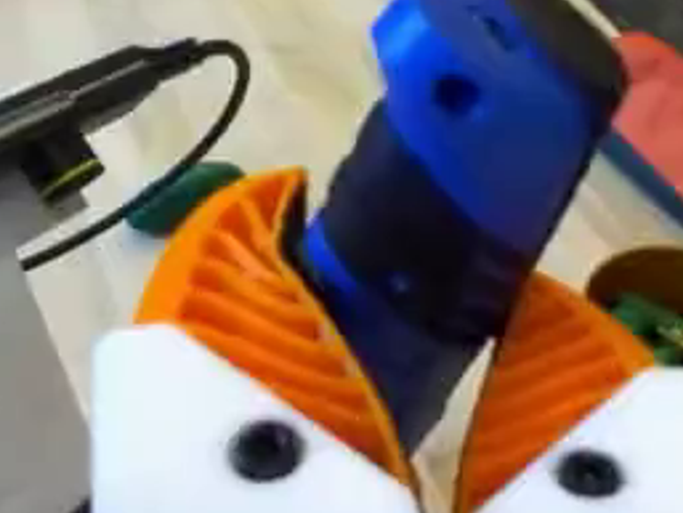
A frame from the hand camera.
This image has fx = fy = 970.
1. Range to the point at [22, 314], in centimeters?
~28.3 cm
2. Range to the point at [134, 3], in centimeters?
~88.3 cm
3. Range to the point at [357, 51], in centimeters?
~87.6 cm
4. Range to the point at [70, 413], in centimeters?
~29.8 cm
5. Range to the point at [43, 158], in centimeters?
~27.6 cm
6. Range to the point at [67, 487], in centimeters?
~29.9 cm
